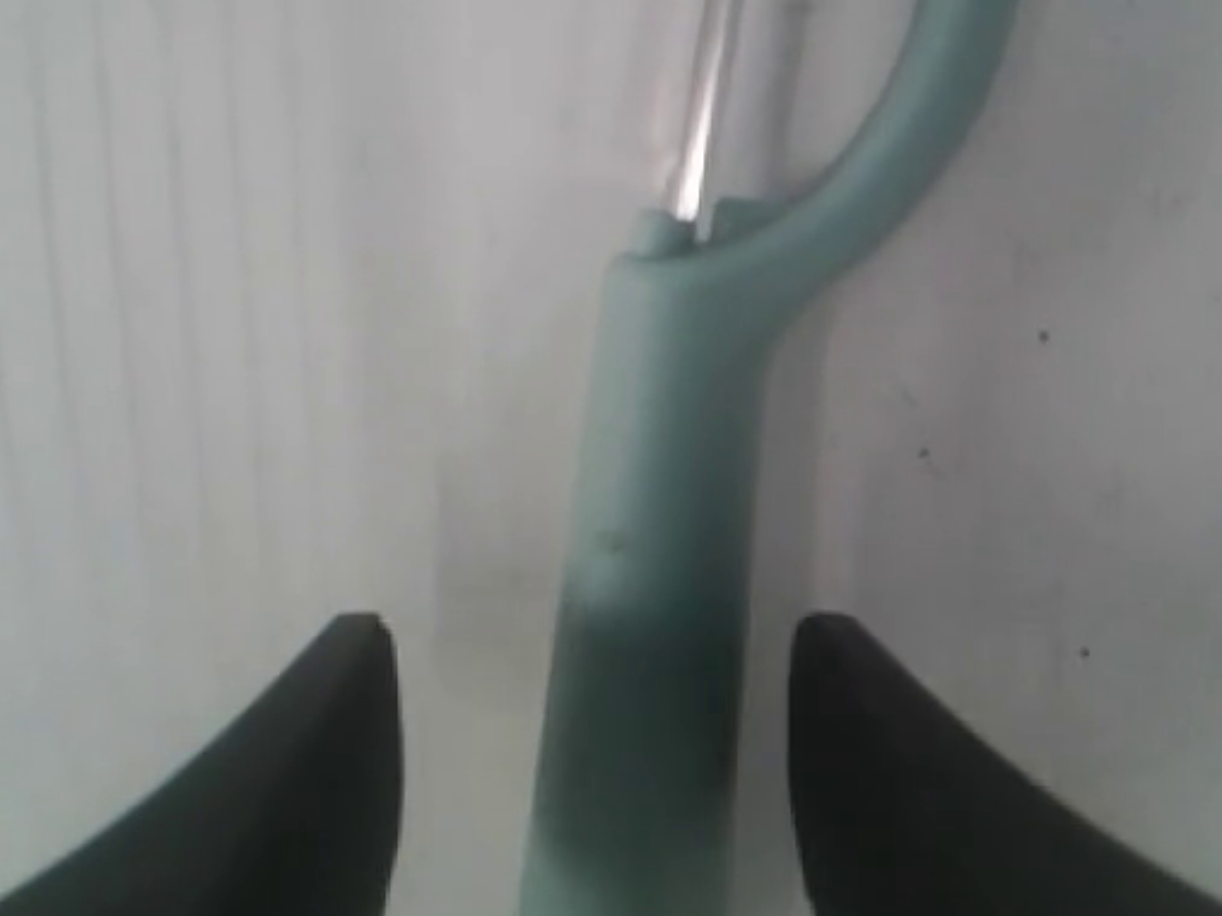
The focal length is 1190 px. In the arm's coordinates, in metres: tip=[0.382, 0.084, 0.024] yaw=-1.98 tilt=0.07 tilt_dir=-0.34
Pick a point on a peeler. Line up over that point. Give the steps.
Peeler: at (649, 567)
Going straight down, the gripper lands at: (600, 725)
Offset right in the image ≈ 0.005 m
Offset up in the image ≈ 0.016 m
Image right, in the arm's axes = (cos(yaw), sin(yaw)) = (cos(-1.98), sin(-1.98)) = (-0.398, -0.917)
Image up, in the arm's axes = (-sin(yaw), cos(yaw)) = (0.917, -0.398)
Move = offset right * image right + offset up * image up = 0.005 * (-0.398, -0.917) + 0.016 * (0.917, -0.398) = (0.013, -0.011) m
New position = tip + move = (0.382, 0.084) + (0.013, -0.011) = (0.395, 0.073) m
Length of the move = sqrt(0.013^2 + (-0.011)^2) = 0.017 m
Lined up before the move (within 0.02 m)? 0.017 < 0.02, so yes
